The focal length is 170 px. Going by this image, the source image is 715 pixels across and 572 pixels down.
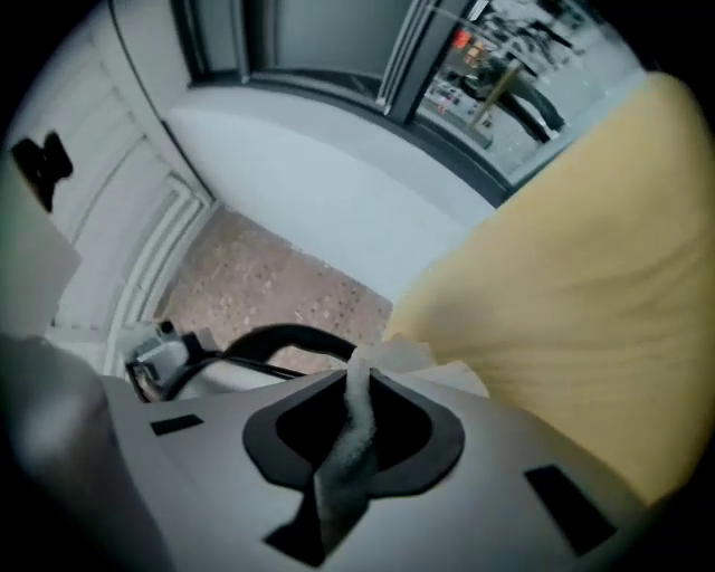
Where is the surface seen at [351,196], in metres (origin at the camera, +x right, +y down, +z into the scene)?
(-0.031, -0.356, 0.622)

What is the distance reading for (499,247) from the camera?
0.534 ft

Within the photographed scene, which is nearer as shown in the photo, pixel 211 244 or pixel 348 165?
pixel 348 165

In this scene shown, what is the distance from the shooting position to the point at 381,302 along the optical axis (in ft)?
5.08

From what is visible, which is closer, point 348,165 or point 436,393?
point 436,393

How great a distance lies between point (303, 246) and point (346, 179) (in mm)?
963

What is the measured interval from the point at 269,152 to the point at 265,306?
3.881 ft

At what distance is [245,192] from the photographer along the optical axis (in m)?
1.00

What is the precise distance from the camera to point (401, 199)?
0.52m

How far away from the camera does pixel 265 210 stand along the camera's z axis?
1.12m

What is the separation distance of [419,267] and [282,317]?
3.851ft

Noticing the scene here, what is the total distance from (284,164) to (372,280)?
0.99 m

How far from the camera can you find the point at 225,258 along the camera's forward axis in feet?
4.45

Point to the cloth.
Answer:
(353, 441)

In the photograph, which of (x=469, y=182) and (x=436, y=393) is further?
(x=469, y=182)

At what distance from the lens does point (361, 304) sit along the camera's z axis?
1514 mm

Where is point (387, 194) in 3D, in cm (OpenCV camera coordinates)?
(9.6, -31.2, 53.4)

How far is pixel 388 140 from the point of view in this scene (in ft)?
1.64
